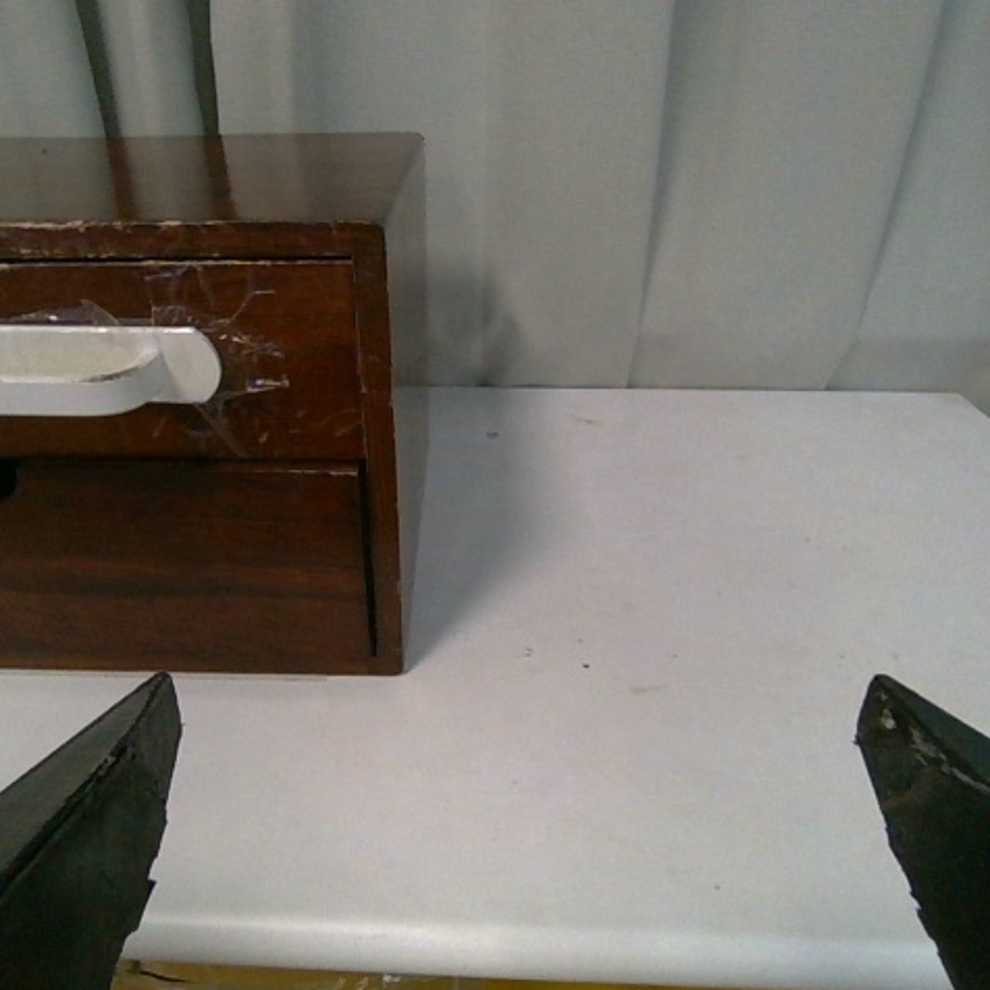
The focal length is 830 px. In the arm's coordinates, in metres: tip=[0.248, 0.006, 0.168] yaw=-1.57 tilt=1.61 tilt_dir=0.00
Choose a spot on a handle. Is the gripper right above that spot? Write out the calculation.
Handle: at (1, 365)
Spot straight below the gripper: below the picture
Offset right in the picture ≈ -0.168 m
Offset up in the picture ≈ 0.214 m
Picture right, in the arm's axes = (cos(yaw), sin(yaw)) = (cos(-1.57), sin(-1.57)) = (0.001, -1.000)
Picture up, in the arm's axes = (-sin(yaw), cos(yaw)) = (1.000, 0.001)
Move = offset right × picture right + offset up × picture up = -0.168 × (0.001, -1.000) + 0.214 × (1.000, 0.001) = (0.214, 0.168) m
Goal = tip + move = (0.248, 0.006) + (0.214, 0.168) = (0.462, 0.174) m
Length of the move = √(0.214² + 0.168²) = 0.272 m
Lined up (within 0.02 m)? 0.272 ≥ 0.02, so no
